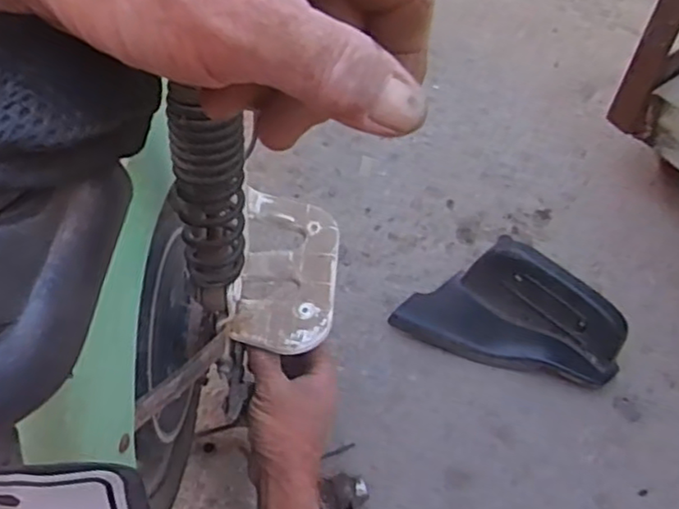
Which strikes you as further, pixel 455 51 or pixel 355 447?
pixel 455 51

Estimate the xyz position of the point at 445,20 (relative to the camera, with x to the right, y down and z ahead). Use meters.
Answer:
(0.180, -0.399, 1.146)

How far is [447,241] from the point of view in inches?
34.74

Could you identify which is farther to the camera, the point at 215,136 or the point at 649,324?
the point at 649,324

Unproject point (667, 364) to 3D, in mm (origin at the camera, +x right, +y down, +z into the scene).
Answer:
(386, 131, 785)

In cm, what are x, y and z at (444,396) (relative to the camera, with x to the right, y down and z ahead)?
(12.1, 16.4, 76.1)

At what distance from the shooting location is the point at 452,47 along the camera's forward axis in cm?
111.6

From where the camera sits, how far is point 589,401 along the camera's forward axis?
0.762 meters

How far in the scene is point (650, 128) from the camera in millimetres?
850

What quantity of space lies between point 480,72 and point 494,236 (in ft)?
1.068

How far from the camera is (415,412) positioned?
756 millimetres

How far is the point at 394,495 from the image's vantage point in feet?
2.327

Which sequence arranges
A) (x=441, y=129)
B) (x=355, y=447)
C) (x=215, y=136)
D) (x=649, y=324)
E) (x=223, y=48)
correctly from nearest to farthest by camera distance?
(x=223, y=48) < (x=215, y=136) < (x=355, y=447) < (x=649, y=324) < (x=441, y=129)

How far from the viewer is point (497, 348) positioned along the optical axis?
0.775m

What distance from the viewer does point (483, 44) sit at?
1.112 meters

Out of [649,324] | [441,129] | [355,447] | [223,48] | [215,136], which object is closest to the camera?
[223,48]

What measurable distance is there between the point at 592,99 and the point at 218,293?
78.5 cm

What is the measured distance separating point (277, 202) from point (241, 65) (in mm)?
433

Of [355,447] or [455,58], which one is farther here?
[455,58]

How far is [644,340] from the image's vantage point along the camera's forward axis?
81.4cm

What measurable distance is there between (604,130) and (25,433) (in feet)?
3.017

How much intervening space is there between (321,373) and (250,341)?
68 millimetres

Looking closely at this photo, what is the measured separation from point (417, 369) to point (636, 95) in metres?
0.441
